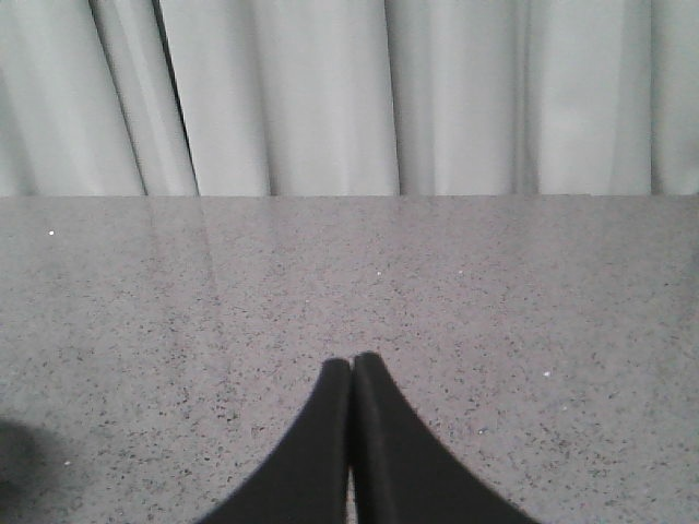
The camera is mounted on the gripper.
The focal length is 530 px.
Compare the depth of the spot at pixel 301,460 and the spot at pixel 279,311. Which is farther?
The spot at pixel 279,311
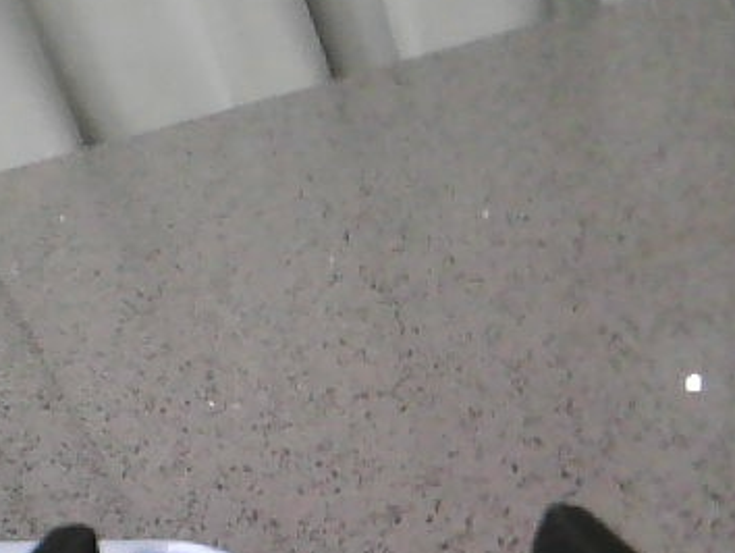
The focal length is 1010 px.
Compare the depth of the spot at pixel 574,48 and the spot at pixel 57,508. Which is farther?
The spot at pixel 574,48
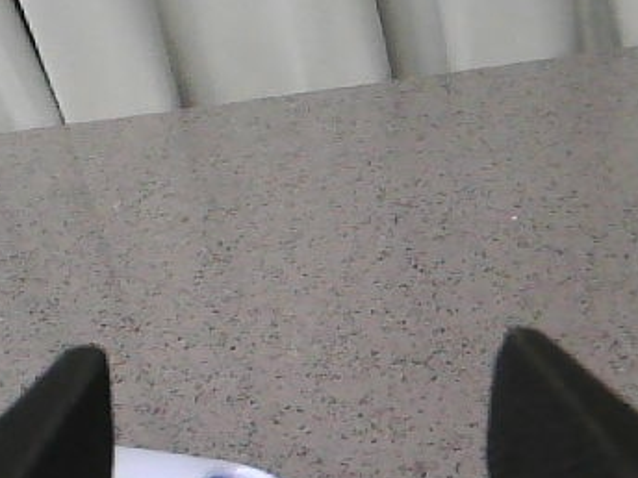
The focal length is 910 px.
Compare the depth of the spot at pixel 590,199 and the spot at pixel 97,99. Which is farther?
The spot at pixel 97,99
